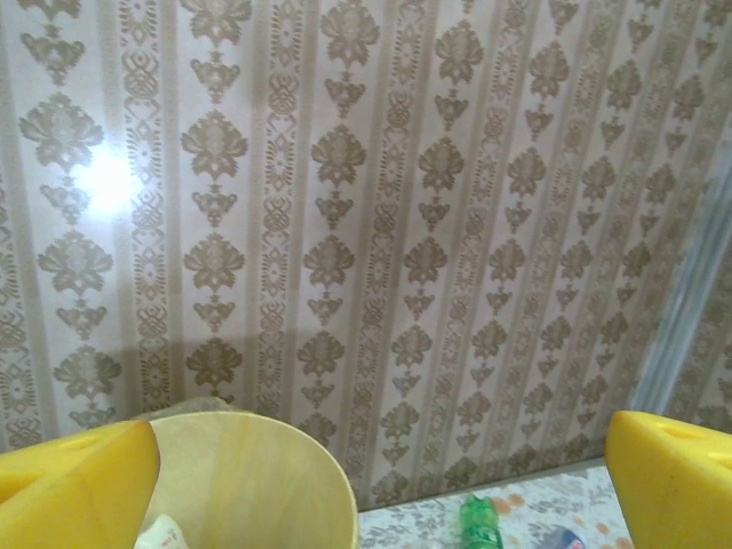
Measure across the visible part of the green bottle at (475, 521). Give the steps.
True size ~ 5.6 cm
Edge pixels: (461, 522), (498, 521)
Size in the image = sqrt((498 - 461)**2 + (522 - 521)**2) = 37 px
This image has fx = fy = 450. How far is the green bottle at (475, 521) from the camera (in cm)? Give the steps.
Distance = focal length * true size / size in the image = 450 * 5.6 / 37 = 68.1 cm
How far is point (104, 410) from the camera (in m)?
0.54
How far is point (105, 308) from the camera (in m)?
0.50
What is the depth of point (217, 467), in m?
0.48
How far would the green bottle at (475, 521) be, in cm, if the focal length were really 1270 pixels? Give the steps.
Distance = focal length * true size / size in the image = 1270 * 5.6 / 37 = 192.2 cm
